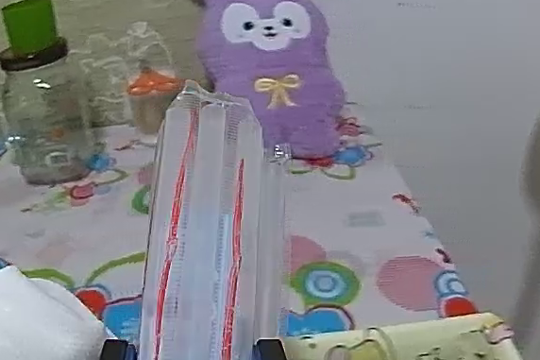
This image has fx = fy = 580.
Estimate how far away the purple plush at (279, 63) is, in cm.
59.0
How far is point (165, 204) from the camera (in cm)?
13.5
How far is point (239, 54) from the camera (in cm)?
55.8
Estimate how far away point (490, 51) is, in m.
0.659
